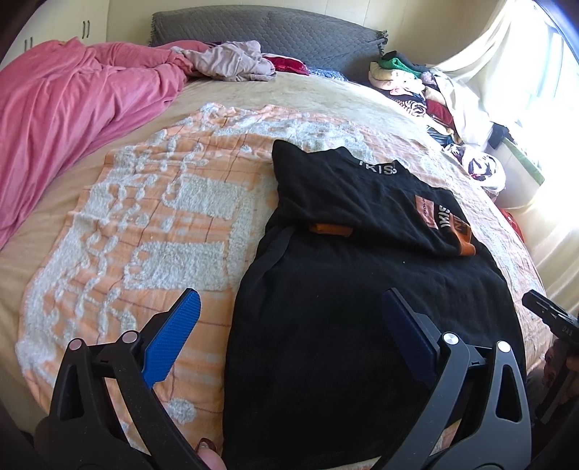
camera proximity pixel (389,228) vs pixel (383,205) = pixel (389,228)
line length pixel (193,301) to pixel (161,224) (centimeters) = 17.3
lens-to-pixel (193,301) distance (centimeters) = 10.1
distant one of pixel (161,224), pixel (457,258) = pixel (457,258)
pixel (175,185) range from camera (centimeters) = 28.0
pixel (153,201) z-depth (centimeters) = 25.5
